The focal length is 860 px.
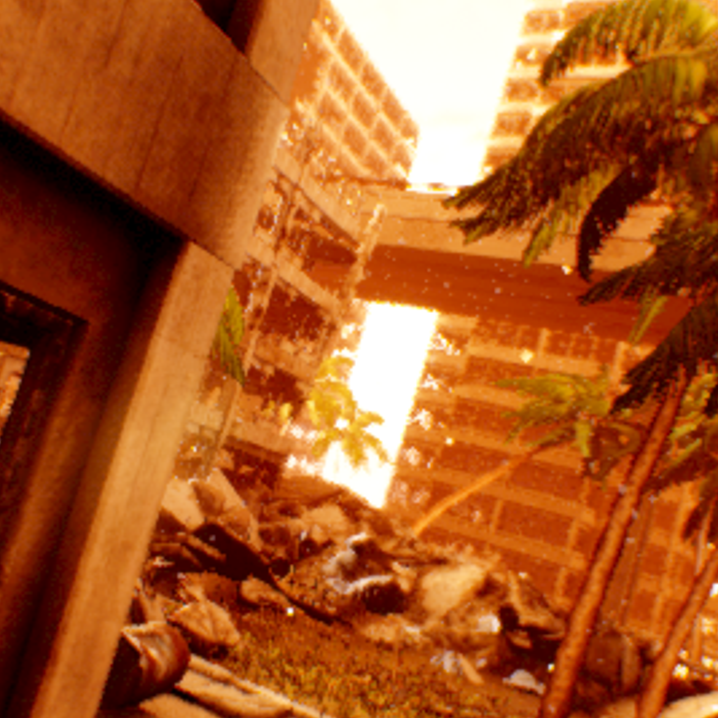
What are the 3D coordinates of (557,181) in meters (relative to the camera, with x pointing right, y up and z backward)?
(3.17, 2.86, -14.55)

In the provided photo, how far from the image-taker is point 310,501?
1405 inches

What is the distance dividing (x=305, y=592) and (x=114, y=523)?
19.0 metres

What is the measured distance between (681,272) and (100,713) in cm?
928

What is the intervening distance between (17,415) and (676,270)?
1082 centimetres

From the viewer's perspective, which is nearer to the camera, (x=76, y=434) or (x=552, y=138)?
(x=76, y=434)

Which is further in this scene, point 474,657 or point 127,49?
point 474,657

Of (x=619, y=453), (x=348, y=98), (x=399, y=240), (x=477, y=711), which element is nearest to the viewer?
(x=477, y=711)

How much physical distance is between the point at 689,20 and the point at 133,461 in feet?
40.2

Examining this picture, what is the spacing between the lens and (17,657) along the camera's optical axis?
2.70 metres

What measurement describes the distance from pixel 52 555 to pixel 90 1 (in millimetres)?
1714

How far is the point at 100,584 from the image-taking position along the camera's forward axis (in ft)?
9.24

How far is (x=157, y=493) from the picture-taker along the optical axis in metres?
3.00

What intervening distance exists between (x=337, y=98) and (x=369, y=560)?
204 ft

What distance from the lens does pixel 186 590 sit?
1069 centimetres

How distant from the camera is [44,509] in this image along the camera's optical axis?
2701 mm

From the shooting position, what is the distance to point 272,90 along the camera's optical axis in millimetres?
3190

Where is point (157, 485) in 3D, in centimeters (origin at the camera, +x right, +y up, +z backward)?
(-73, -46, -299)

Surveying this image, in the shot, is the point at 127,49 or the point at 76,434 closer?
the point at 127,49

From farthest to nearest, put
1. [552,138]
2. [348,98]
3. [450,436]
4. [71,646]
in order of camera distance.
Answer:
[348,98] → [450,436] → [552,138] → [71,646]

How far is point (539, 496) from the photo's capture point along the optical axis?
56186 millimetres

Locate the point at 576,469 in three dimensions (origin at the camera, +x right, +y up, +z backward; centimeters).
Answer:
(1346, -711, -5552)

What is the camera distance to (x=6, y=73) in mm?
2172
